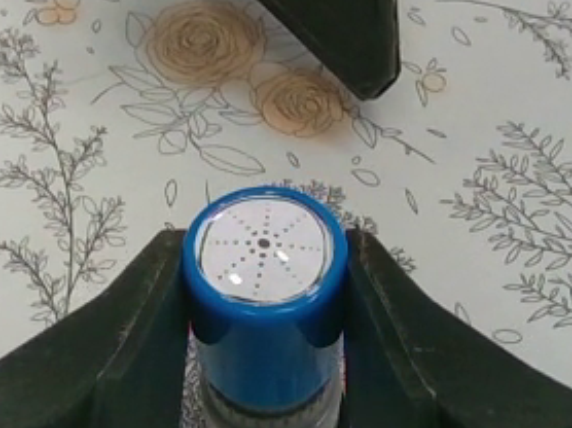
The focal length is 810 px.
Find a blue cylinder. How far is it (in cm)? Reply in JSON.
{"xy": [266, 245], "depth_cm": 13.1}
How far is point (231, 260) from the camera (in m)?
0.129
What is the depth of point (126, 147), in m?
0.243
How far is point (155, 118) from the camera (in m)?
0.250
